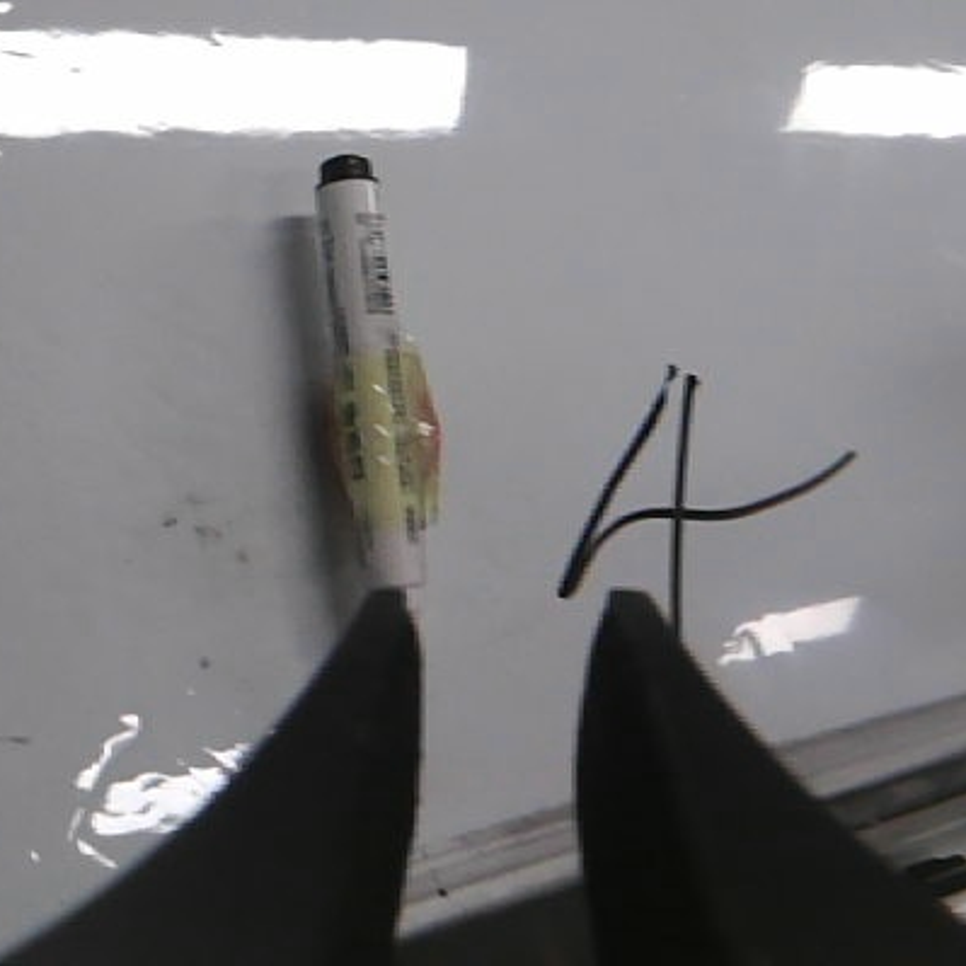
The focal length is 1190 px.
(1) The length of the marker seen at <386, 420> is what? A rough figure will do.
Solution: around 0.11 m
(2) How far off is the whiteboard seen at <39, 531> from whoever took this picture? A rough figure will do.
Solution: Close to 0.26 m.
